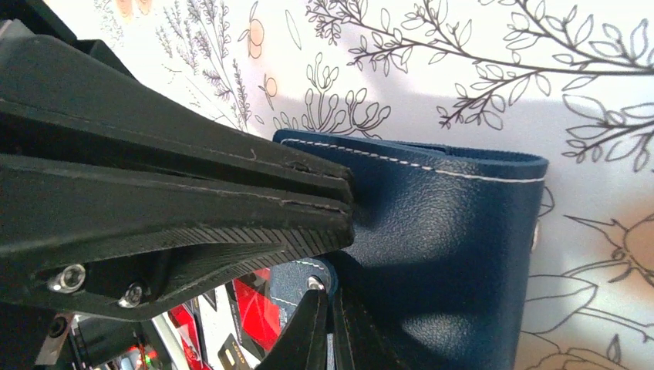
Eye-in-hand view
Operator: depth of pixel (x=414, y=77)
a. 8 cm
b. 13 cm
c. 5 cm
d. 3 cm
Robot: a. 8 cm
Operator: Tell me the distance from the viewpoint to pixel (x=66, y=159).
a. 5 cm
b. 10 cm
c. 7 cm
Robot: c. 7 cm
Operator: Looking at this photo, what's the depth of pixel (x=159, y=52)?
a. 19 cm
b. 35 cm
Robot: a. 19 cm
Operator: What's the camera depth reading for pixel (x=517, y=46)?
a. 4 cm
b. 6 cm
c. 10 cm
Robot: b. 6 cm
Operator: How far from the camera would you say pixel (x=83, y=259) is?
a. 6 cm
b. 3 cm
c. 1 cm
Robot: a. 6 cm
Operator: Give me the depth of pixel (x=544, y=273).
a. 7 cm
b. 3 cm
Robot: a. 7 cm
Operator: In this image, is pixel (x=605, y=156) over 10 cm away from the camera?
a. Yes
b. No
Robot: b. No
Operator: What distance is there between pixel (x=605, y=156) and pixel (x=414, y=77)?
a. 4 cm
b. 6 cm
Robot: a. 4 cm
